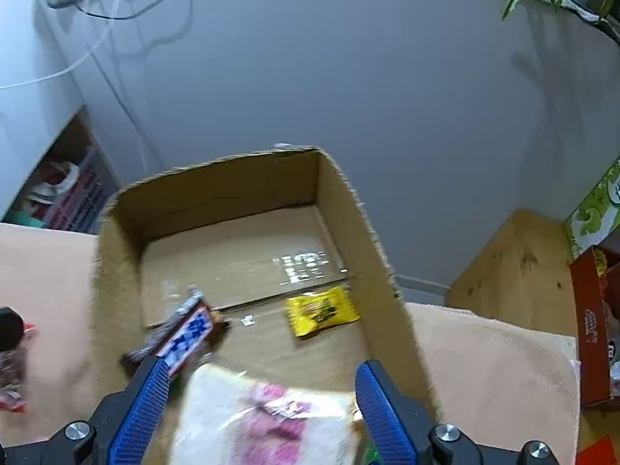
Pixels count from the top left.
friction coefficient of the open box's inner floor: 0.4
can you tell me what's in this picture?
a gripper with blue pads reaches toward an open box holding a few wrapped items, including a small yellow packet and a bigger white and pink package, with a plain wall behind.
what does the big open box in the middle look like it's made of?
it looks like it's made of brown cardboard.
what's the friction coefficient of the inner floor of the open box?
it's 0.4.
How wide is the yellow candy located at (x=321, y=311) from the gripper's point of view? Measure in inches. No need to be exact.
That'd be about 1 inch.
